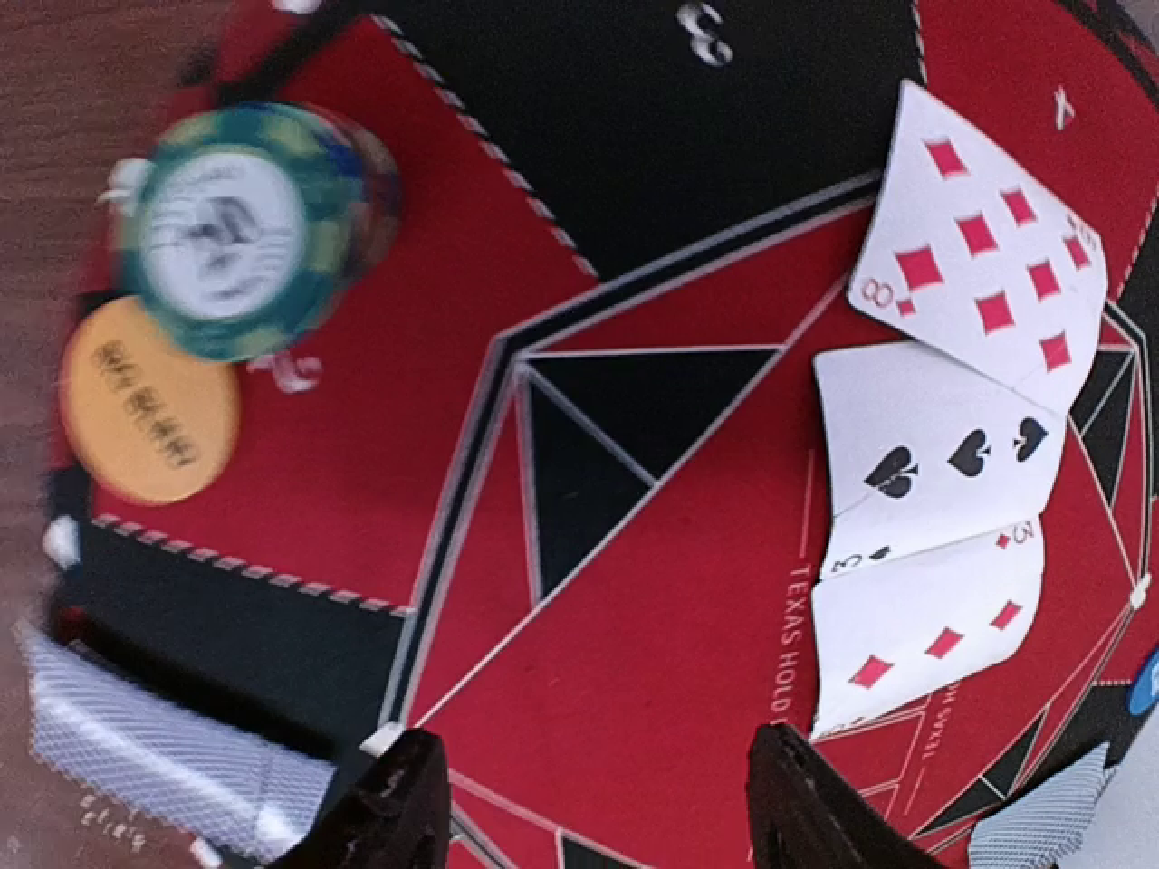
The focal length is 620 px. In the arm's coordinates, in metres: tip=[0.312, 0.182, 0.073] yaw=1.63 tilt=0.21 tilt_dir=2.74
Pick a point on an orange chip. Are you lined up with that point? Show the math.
Orange chip: at (151, 399)
Where the gripper would land: (573, 605)
Offset right in the image: about -0.098 m
Offset up in the image: about 0.057 m
Image right, in the arm's axes = (cos(yaw), sin(yaw)) = (cos(1.63), sin(1.63)) = (-0.059, 0.998)
Image up, in the arm's axes = (-sin(yaw), cos(yaw)) = (-0.998, -0.059)
Move = offset right * image right + offset up * image up = -0.098 * (-0.059, 0.998) + 0.057 * (-0.998, -0.059) = (-0.051, -0.101) m
Target = tip + move = (0.312, 0.182) + (-0.051, -0.101) = (0.261, 0.081) m
Length of the move = sqrt((-0.051)^2 + (-0.101)^2) = 0.113 m
Lined up (within 0.02 m)? 0.113 >= 0.02, so no
